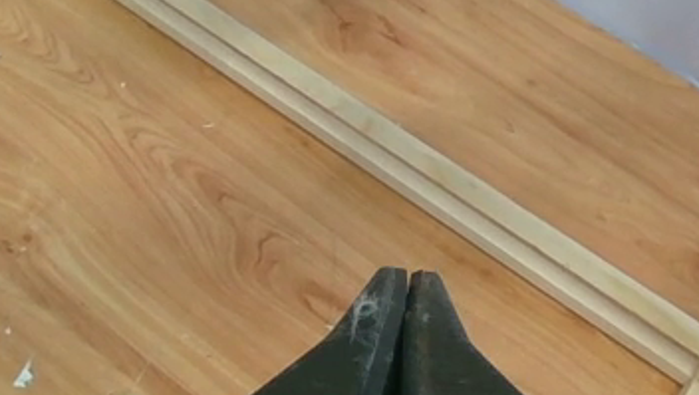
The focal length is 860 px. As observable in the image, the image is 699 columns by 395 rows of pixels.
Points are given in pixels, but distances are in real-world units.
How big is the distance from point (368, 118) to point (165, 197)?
0.129 m

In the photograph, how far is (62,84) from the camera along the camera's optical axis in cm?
56.7

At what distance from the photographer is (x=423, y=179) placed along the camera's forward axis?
1.723 feet

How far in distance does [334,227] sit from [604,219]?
0.587 feet

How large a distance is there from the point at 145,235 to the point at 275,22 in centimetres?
20.0

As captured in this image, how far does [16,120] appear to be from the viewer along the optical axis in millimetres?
546

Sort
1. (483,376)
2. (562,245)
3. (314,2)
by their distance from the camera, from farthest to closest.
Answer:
(314,2) > (562,245) > (483,376)

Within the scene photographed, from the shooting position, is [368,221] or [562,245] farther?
[368,221]

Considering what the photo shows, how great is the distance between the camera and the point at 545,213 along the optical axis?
549 mm

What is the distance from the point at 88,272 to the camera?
48.8 centimetres

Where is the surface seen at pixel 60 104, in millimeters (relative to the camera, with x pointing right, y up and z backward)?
(-179, 59, -558)

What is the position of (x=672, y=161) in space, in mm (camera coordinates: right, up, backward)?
(232, 25, -589)

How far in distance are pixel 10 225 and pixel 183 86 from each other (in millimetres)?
143

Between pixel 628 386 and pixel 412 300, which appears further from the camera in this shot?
pixel 628 386

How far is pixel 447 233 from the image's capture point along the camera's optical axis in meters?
0.530

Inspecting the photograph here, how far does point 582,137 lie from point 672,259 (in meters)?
0.109

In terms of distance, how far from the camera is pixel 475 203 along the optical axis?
1.628ft

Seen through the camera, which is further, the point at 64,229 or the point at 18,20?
the point at 18,20

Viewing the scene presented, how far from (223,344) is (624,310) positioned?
227 millimetres

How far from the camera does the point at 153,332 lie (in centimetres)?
47.0

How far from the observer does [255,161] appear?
0.547 metres

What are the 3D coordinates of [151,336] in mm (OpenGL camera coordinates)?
(-103, -74, -469)

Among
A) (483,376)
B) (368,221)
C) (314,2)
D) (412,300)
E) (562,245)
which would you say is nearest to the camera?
(483,376)
